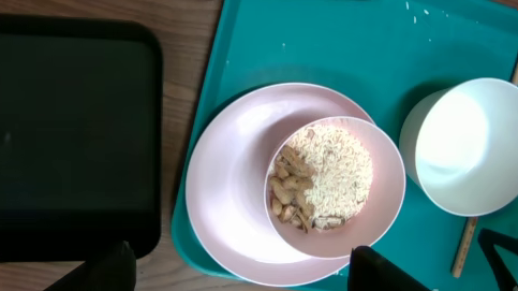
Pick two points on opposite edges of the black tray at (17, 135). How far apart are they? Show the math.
Actual span ≈ 20.0 cm
Opposite edges: (31, 16), (31, 261)
Apparent span = 261 - 16 = 245 px
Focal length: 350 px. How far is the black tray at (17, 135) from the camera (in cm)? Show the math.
Distance = focal length * actual span / apparent span = 350 * 20.0 / 245 = 28.6 cm
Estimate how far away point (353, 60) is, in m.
0.317
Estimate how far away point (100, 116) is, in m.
0.297
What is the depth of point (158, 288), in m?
0.330
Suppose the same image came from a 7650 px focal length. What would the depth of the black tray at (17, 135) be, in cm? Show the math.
Distance = focal length * actual span / apparent span = 7650 * 20.0 / 245 = 624.5 cm
